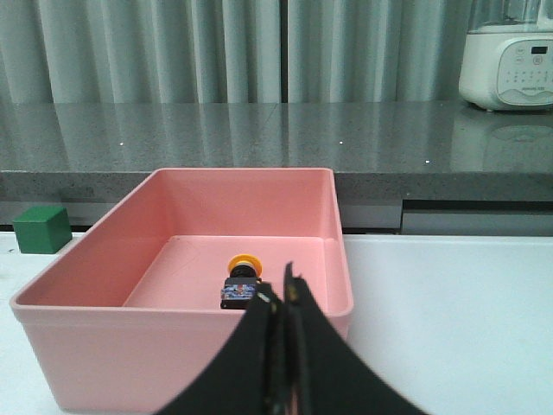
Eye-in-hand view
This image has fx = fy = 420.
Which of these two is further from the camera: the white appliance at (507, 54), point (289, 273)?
white appliance at (507, 54)

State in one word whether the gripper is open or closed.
Closed

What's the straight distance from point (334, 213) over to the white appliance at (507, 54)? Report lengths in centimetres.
65.7

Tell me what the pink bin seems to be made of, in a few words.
Smooth, rigid plastic

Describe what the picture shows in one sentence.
A dark gripper reaches toward a pink bin holding a small dark object with a yellow-orange ring on top, with a green block on the white table to the left and a white appliance on a dark counter behind.

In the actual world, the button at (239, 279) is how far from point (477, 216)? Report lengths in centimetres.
35.3

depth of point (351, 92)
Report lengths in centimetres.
116.9

